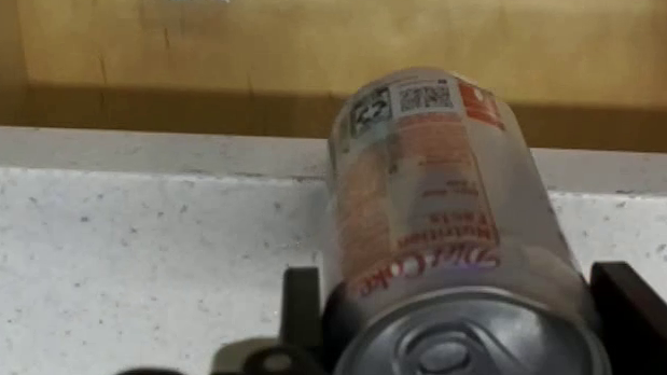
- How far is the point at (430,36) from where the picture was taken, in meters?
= 0.378
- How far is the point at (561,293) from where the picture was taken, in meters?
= 0.147
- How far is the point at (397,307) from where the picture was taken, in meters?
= 0.144
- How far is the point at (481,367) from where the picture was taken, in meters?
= 0.150
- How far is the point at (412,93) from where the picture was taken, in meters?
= 0.205
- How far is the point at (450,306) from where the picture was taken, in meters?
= 0.145
